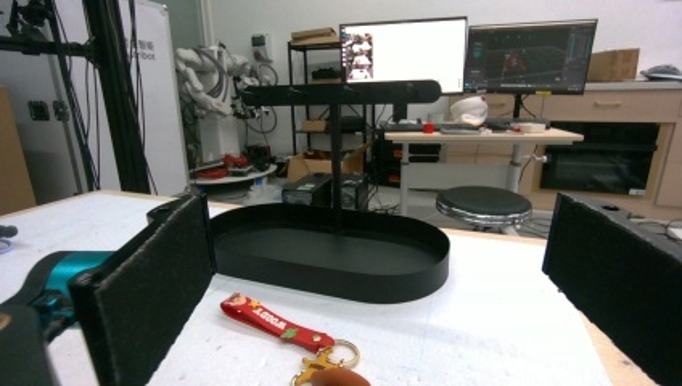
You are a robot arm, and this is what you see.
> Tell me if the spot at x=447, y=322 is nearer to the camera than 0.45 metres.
Yes.
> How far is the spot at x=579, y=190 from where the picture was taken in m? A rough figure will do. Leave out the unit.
2.3
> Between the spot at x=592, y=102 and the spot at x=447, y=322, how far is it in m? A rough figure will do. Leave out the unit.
2.4
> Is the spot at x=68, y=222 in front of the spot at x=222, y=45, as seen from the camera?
Yes.
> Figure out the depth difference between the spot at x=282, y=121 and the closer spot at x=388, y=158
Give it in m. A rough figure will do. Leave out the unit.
0.5
